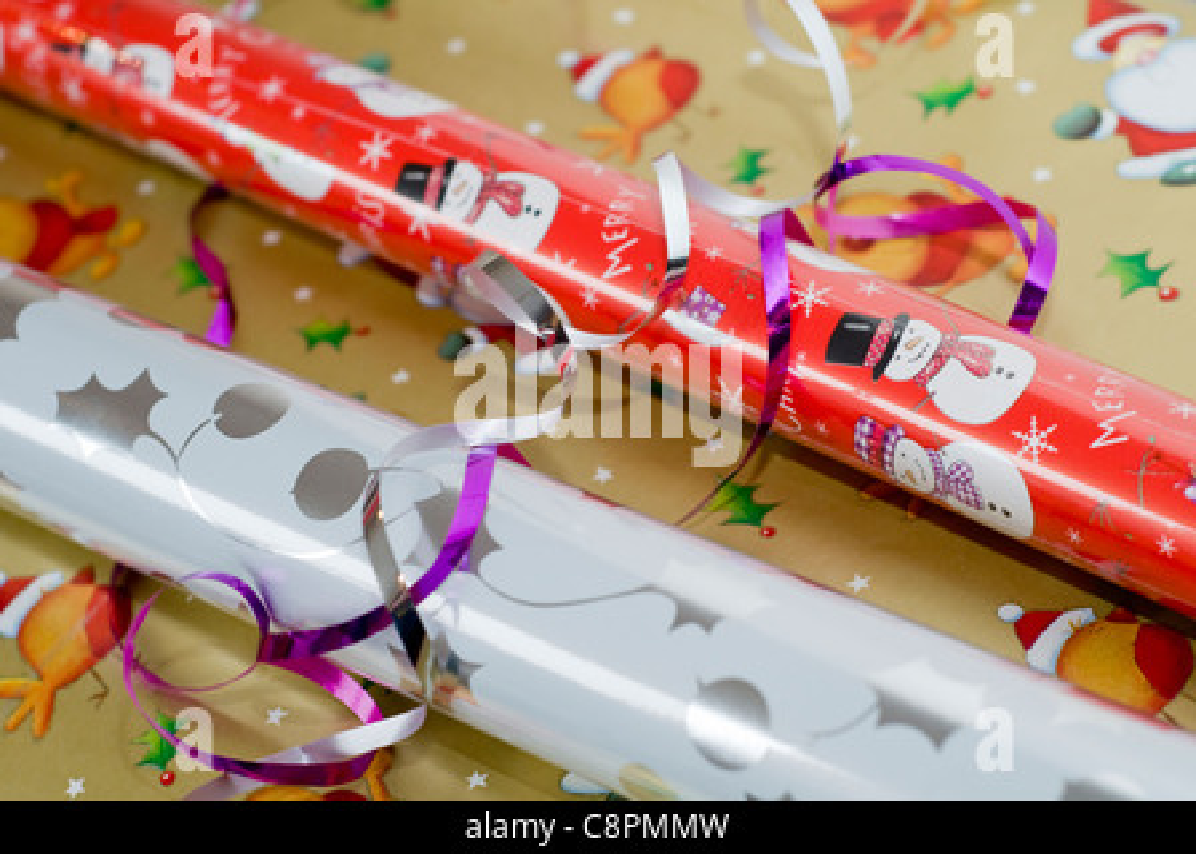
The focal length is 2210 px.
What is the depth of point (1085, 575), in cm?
38.8
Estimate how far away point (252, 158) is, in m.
0.435
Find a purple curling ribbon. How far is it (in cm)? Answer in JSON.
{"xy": [305, 665], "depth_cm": 38.5}
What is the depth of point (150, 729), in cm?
39.6
